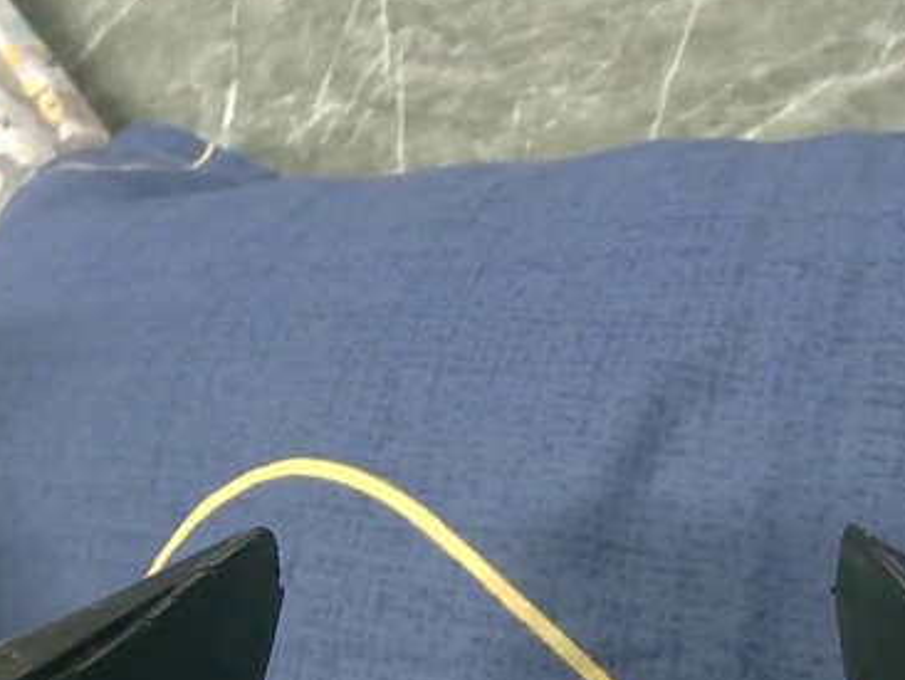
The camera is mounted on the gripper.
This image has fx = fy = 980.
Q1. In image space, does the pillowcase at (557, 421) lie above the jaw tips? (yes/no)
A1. Yes

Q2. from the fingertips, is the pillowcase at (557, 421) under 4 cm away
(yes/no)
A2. No

